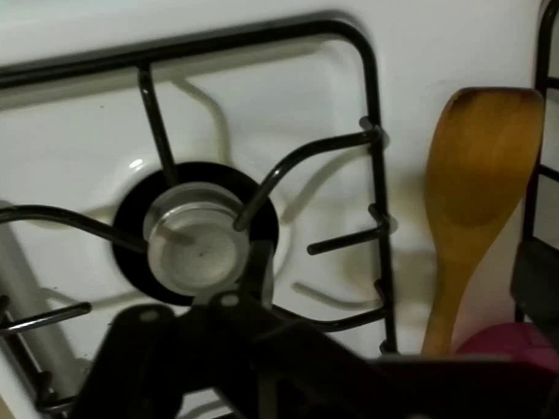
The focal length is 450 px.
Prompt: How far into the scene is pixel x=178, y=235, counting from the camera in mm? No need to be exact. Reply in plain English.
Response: Pixel x=178, y=235 sits 262 millimetres from the camera.

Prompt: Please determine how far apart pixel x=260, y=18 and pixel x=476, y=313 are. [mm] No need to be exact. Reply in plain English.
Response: Between pixel x=260, y=18 and pixel x=476, y=313, the distance is 252 millimetres.

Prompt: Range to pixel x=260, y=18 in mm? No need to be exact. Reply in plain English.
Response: The photo places pixel x=260, y=18 at a depth of 225 millimetres.

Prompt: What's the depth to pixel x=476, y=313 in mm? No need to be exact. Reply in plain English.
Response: Looking through the camera, pixel x=476, y=313 is about 324 millimetres away.

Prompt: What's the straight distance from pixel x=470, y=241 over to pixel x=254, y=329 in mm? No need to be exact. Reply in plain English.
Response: distance from pixel x=470, y=241 to pixel x=254, y=329 is roughly 215 millimetres

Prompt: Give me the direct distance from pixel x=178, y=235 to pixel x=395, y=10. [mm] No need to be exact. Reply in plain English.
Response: Measured point to point, pixel x=178, y=235 and pixel x=395, y=10 are 171 millimetres apart.

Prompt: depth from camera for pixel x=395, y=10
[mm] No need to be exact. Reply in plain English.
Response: The camera's distance to pixel x=395, y=10 comes out to 232 millimetres.

